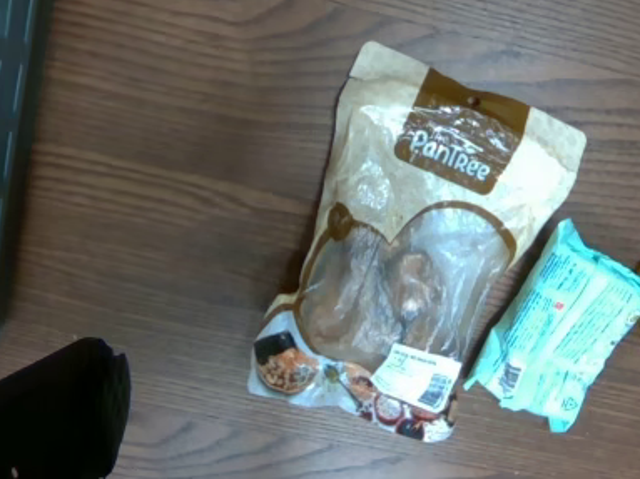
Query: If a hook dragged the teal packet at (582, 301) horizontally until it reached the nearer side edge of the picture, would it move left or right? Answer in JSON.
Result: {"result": "right"}
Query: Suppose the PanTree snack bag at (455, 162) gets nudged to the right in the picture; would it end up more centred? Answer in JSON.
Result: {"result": "no"}
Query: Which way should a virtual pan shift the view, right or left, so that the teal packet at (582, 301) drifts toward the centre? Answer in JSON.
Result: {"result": "right"}
